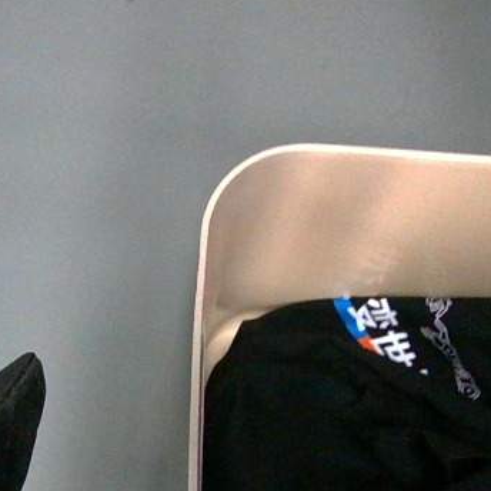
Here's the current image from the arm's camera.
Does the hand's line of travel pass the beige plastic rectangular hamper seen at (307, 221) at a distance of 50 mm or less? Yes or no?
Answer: No.
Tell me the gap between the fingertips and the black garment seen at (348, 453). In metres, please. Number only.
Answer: 0.316
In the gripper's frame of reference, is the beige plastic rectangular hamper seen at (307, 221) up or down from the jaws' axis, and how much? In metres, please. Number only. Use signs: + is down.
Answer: 0.077
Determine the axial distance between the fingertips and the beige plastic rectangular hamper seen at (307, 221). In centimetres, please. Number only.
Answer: 23.2
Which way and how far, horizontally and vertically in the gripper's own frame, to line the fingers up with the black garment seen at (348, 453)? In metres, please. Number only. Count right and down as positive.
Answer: (0.079, 0.235)
